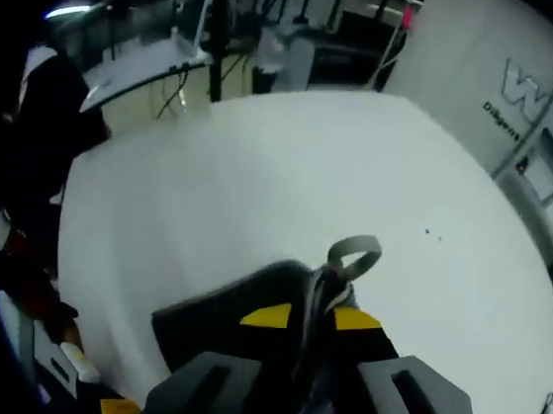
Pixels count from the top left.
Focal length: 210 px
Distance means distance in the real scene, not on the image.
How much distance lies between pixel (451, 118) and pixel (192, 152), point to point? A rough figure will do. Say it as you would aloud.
Two hundred fifty-one centimetres.
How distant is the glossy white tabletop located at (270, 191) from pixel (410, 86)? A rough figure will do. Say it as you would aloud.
Two hundred forty-five centimetres.
